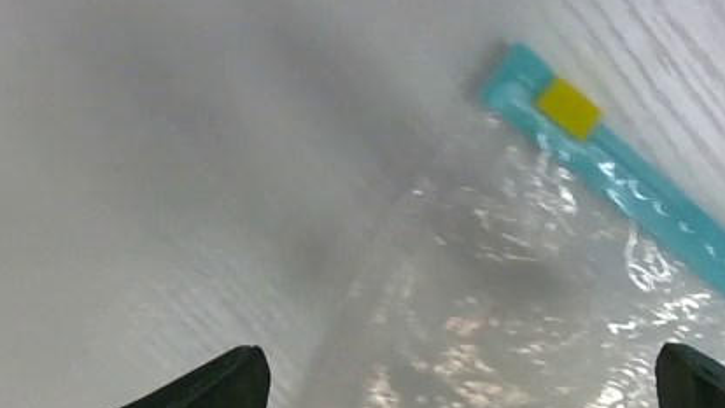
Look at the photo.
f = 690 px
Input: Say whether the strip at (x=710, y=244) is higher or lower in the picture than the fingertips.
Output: higher
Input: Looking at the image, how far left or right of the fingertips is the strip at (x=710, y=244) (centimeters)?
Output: right: 6.4cm
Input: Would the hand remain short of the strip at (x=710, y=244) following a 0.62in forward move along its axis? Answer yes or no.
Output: yes
